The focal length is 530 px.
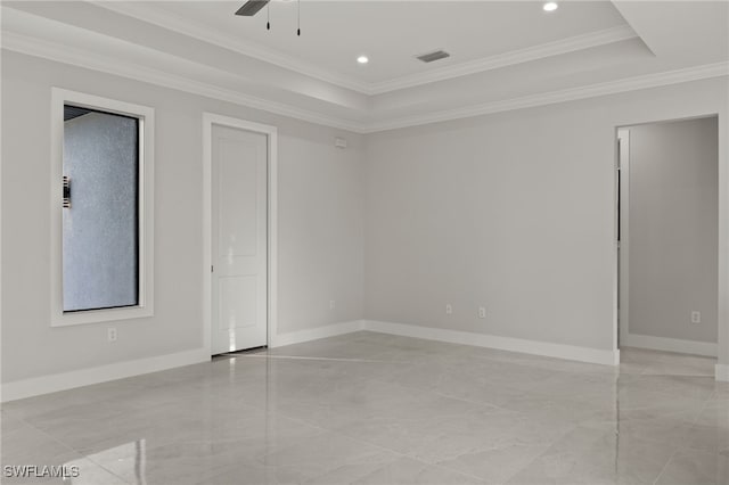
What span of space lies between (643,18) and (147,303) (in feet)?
15.2

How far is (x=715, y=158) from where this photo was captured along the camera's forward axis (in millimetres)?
5555

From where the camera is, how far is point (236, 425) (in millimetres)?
3537

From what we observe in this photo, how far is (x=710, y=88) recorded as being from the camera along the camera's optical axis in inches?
188

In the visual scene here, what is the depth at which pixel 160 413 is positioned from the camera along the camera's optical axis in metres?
3.75

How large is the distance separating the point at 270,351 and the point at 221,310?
74cm

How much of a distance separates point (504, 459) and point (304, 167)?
436cm

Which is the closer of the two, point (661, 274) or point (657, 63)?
point (657, 63)

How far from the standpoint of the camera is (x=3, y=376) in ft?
13.1

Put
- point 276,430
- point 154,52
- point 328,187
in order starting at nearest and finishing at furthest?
point 276,430, point 154,52, point 328,187

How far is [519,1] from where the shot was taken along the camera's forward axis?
4098 millimetres

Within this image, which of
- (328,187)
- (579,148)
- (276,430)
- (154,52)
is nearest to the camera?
(276,430)

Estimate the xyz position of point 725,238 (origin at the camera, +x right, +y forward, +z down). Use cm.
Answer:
(318, 467, -4)

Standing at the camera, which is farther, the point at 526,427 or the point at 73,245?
the point at 73,245

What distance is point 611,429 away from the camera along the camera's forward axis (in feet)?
11.4

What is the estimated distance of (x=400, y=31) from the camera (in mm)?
4707

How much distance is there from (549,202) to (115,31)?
14.4ft

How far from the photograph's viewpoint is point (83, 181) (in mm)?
4527

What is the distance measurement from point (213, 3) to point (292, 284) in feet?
10.6

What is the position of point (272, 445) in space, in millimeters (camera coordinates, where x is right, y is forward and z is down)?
(-555, 3201, 1231)

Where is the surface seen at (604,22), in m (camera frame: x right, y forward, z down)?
(2.00, 4.40, -1.83)

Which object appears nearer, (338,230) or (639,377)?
(639,377)

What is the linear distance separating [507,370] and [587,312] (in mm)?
1115
